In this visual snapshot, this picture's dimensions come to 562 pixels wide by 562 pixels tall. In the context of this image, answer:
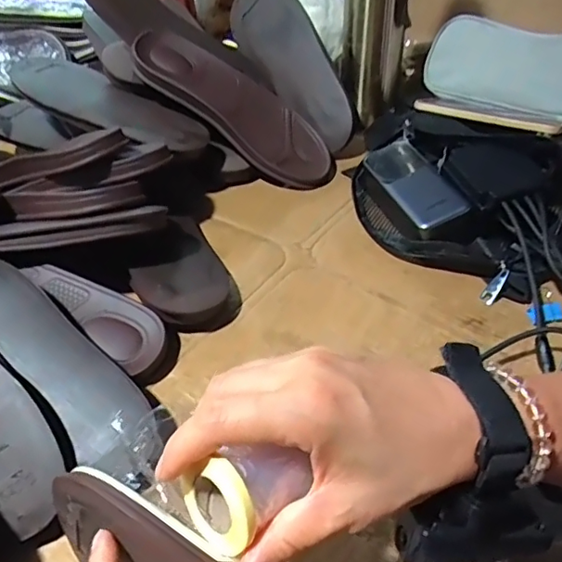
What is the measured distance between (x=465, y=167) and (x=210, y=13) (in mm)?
679

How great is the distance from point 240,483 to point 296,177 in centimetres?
43.4

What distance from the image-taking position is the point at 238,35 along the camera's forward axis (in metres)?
0.72

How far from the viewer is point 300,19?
0.66m

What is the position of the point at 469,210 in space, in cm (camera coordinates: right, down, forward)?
(17.7, -6.6, 48.9)

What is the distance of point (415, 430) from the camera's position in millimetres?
228

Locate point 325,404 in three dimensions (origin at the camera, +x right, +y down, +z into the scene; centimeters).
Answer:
(1.9, 5.1, 21.6)

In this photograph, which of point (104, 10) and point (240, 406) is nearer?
point (240, 406)

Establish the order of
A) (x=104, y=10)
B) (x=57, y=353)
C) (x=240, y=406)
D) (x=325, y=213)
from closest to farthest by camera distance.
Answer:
(x=240, y=406), (x=57, y=353), (x=325, y=213), (x=104, y=10)

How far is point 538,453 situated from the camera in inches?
9.69

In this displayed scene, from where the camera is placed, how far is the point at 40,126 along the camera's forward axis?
25.88 inches

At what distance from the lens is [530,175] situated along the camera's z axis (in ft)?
1.65

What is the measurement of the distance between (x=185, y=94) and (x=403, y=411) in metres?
0.48

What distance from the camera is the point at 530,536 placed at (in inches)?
10.05

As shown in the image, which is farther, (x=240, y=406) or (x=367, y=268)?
(x=367, y=268)

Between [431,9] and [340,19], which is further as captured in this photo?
[431,9]

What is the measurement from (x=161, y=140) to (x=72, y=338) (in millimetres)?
258

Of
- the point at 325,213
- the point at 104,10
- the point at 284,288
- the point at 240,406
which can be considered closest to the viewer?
the point at 240,406

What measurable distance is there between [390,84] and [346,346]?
0.40 metres

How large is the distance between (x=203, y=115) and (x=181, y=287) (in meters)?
0.25

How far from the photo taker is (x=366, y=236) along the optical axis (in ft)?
1.77

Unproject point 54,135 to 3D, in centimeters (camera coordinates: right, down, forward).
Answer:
(-28.4, -18.2, 65.4)

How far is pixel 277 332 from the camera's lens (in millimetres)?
456
